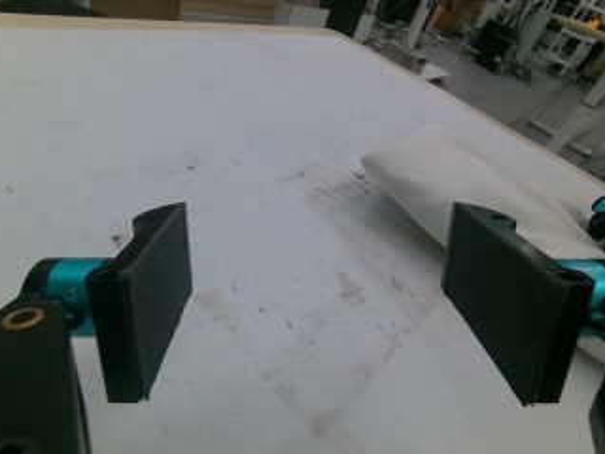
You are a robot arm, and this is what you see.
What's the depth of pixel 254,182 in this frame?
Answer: Roughly 0.259 meters.
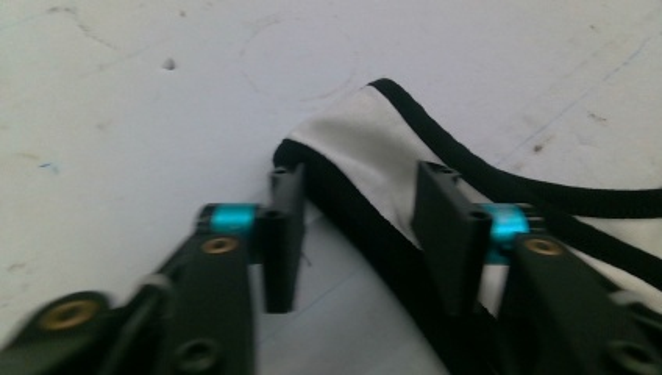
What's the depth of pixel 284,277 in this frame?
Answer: Roughly 0.077 meters.
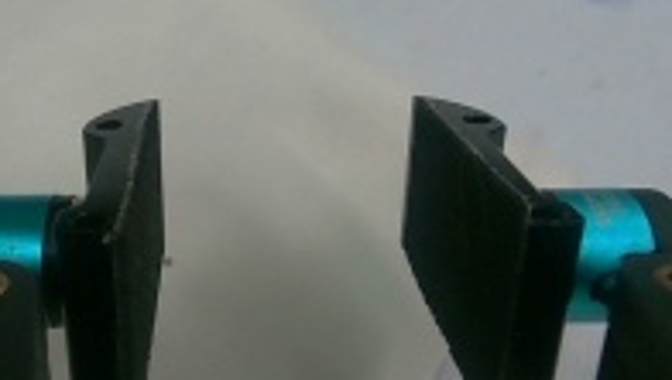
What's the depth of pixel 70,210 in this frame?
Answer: Roughly 0.078 meters.
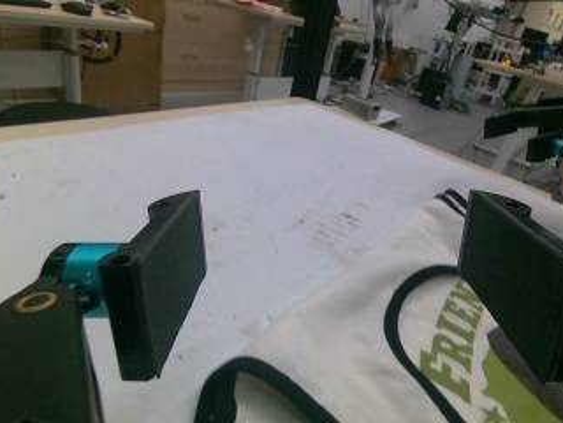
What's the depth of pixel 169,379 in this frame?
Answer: Roughly 0.178 meters.
